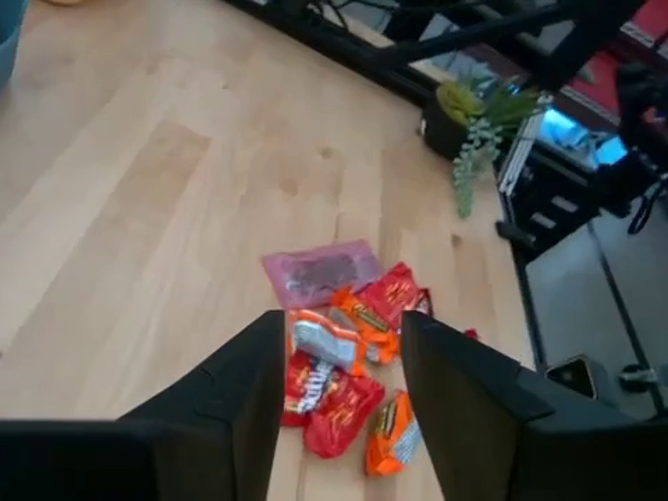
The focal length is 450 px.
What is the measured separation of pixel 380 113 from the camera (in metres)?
0.62

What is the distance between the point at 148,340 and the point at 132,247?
0.07 m

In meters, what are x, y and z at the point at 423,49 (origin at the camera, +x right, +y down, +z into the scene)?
(0.124, -0.281, 0.641)

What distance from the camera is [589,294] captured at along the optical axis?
238.6 centimetres

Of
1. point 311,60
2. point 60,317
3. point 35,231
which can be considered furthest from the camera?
point 311,60

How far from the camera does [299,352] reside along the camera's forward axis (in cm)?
32.2

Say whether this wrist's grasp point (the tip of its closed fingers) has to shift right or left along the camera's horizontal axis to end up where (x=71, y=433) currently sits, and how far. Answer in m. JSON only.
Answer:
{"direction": "left", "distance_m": 0.022}

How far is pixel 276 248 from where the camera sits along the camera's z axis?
1.258 feet

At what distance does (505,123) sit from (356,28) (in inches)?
10.86

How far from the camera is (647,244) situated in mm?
3169

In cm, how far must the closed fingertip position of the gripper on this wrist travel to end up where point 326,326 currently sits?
22.6

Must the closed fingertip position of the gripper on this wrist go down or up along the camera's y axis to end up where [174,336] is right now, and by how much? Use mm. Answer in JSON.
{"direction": "down", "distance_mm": 37}

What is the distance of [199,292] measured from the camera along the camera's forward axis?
0.32 m

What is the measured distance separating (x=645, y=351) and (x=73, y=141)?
2668 mm

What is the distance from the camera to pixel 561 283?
232.0 cm

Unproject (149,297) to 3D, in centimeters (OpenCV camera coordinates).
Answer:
(-12.7, 3.2, 30.0)

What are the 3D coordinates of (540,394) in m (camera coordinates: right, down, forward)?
(0.030, 0.021, 0.068)

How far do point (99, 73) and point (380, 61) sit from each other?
1.302ft

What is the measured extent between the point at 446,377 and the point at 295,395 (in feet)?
0.77

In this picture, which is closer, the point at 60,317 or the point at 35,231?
the point at 60,317

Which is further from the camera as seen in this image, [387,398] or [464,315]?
[464,315]

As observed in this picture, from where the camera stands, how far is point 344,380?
0.32 metres

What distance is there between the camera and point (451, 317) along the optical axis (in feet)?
1.44

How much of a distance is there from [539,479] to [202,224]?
1.098 feet

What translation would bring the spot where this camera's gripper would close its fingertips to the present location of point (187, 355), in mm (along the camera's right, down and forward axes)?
(-99, 49, 180)

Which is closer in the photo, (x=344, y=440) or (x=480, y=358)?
(x=480, y=358)

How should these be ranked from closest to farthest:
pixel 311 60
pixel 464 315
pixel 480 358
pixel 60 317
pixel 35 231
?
1. pixel 480 358
2. pixel 60 317
3. pixel 35 231
4. pixel 464 315
5. pixel 311 60
